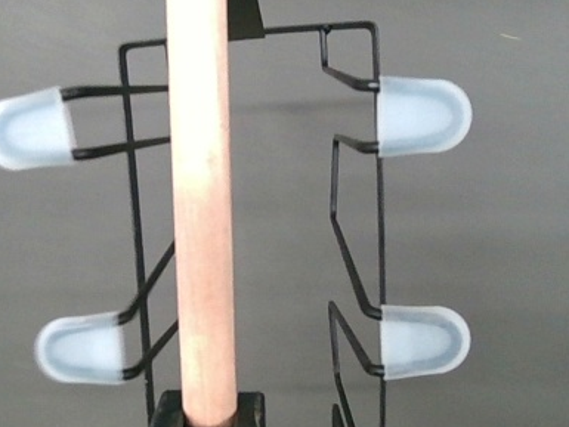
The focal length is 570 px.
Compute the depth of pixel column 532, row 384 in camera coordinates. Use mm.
528 millimetres
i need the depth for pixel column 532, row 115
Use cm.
48.4 centimetres
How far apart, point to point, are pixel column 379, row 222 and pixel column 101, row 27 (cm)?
27.6 centimetres
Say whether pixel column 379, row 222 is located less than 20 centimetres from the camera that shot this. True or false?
false
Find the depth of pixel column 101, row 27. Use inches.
17.8 inches
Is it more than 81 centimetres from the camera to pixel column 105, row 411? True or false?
false
